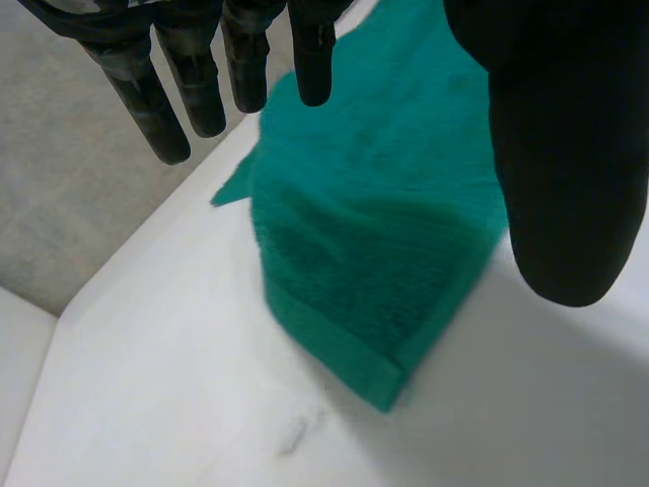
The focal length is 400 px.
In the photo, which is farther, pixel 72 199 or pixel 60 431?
pixel 72 199

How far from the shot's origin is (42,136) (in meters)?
0.559

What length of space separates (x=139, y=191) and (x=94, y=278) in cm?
15.4

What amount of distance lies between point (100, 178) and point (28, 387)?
0.308 m

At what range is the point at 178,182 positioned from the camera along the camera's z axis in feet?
2.146

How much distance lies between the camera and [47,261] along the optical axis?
1.999 feet

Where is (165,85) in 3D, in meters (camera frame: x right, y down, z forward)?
(-0.244, -0.246, 0.604)

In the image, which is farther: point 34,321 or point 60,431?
point 34,321

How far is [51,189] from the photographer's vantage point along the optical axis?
583 mm

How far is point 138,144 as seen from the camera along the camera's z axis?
61.4 cm

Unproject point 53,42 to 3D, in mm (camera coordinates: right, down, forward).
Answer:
(-368, -277, 533)

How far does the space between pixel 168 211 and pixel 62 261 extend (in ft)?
0.649

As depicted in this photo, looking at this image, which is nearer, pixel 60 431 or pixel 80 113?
pixel 60 431

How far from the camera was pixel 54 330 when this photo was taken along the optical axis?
58.1cm

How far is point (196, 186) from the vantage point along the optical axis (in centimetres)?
58.1

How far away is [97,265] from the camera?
0.640 meters

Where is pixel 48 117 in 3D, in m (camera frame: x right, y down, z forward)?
(-0.391, -0.183, 0.556)

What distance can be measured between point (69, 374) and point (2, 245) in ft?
1.001

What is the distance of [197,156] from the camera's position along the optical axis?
2.147 feet

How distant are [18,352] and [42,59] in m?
0.388

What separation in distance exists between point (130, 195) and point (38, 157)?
129 millimetres
